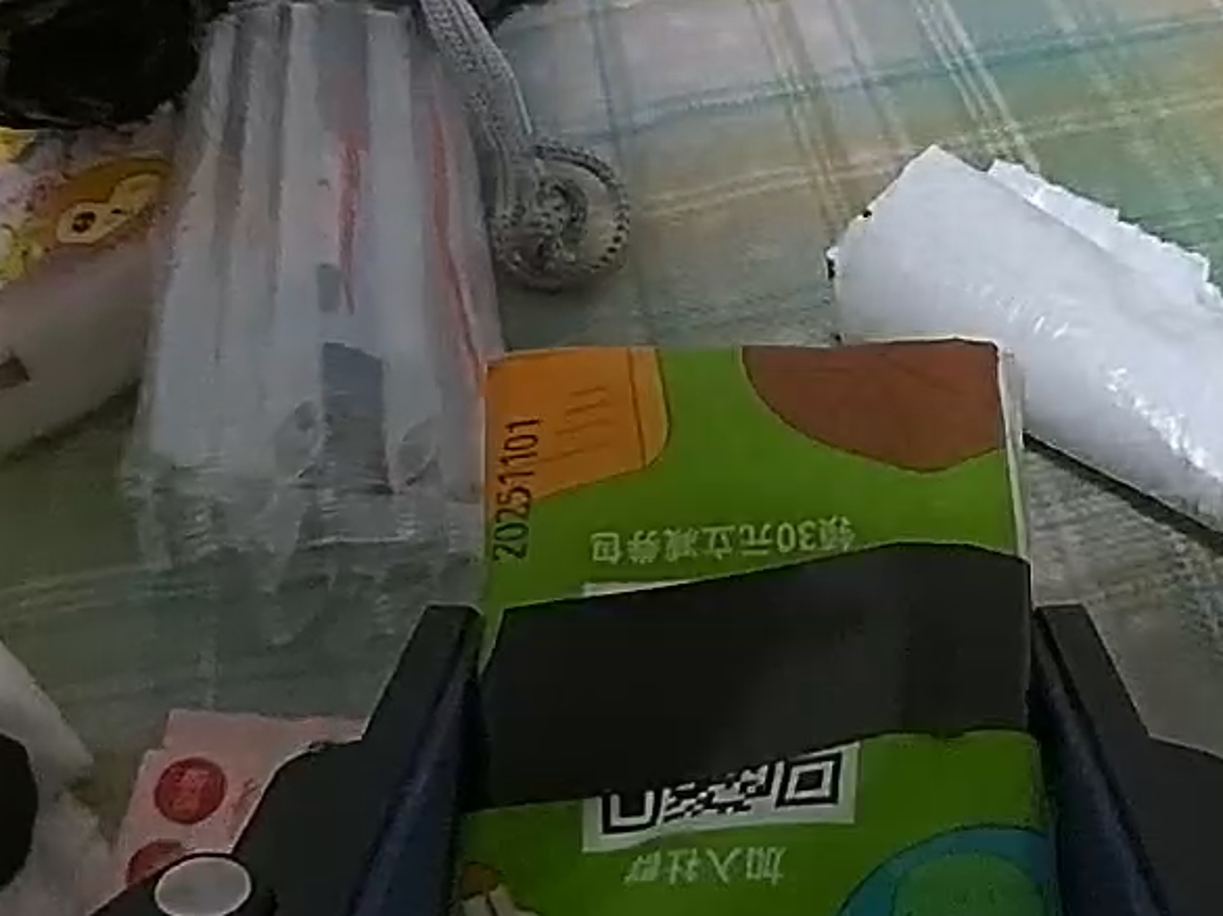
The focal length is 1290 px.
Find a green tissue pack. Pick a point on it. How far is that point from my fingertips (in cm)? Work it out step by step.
Where the fingertips would meet: at (763, 671), depth ≈ 12.9 cm
Green tissue pack: at (757, 843), depth ≈ 9.3 cm
Ahead = object depth - fingertip depth = 9.3 - 12.9 = -3.6 cm
Right of the fingertips ≈ -0.1 cm
Down from the fingertips ≈ 0.4 cm
Straight-line distance = sqrt(ahead^2 + right^2 + down^2) = sqrt((-3.6)^2 + (-0.1)^2 + 0.4^2) = 3.6 cm
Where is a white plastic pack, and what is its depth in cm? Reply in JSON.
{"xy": [327, 285], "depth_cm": 15.5}
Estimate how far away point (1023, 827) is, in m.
0.09
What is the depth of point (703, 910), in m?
0.09
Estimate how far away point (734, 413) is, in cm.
12.0
